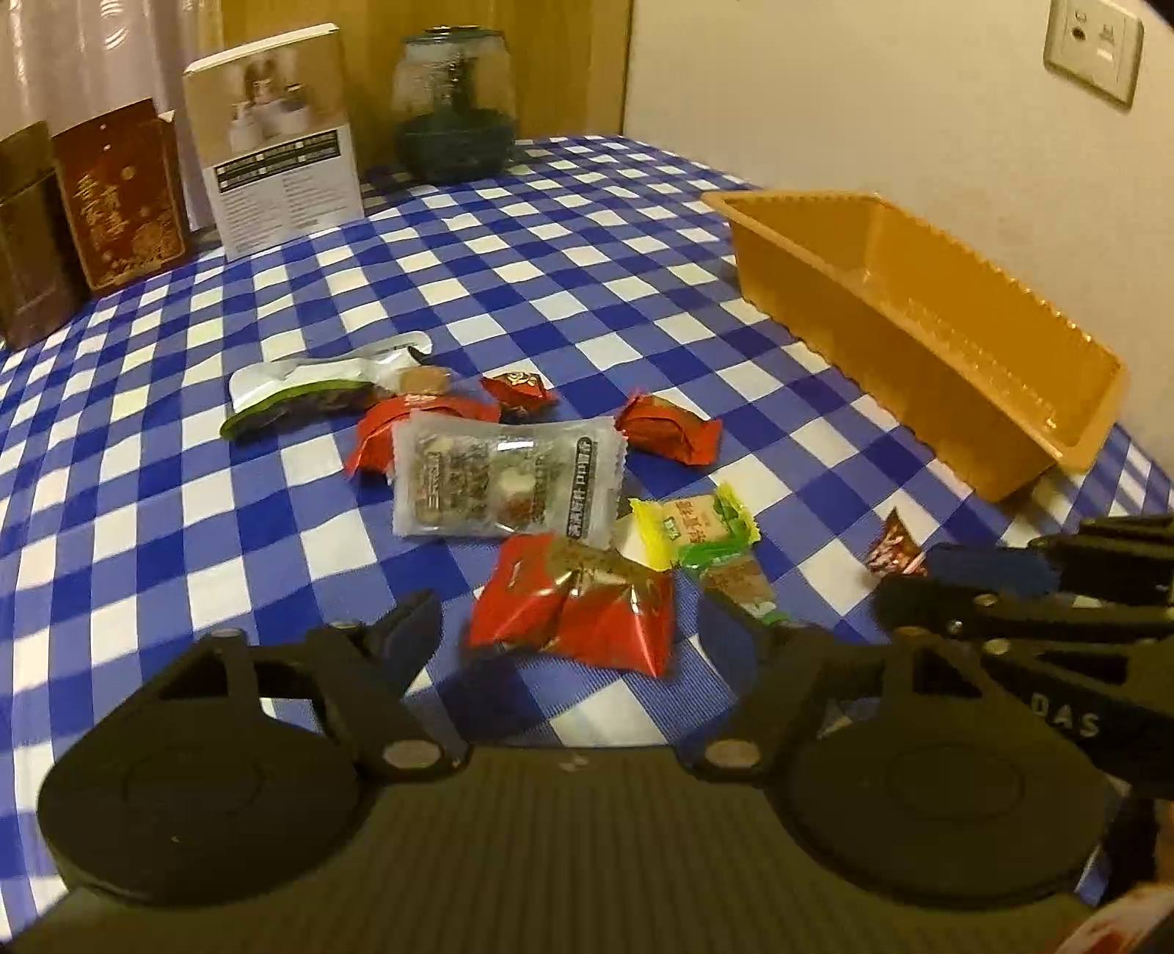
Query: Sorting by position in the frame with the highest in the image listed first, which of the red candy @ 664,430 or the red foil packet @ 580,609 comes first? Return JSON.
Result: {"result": "the red candy"}
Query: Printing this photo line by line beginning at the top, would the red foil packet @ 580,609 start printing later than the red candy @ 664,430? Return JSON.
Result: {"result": "yes"}
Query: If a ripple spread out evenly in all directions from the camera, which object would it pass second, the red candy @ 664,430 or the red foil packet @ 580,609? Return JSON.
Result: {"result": "the red candy"}
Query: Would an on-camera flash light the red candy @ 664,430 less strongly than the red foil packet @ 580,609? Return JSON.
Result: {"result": "yes"}
